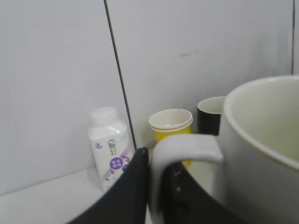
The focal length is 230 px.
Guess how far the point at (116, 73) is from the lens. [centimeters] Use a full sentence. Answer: The point at (116, 73) has a depth from the camera of 40.1 centimeters.
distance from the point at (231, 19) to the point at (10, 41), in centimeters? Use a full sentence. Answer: In the real scene, the point at (231, 19) and the point at (10, 41) are separated by 38.8 centimeters, point to point.
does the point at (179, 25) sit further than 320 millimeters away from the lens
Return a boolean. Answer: True
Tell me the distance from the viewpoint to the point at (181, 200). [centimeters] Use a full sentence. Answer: The point at (181, 200) has a depth from the camera of 7.2 centimeters.
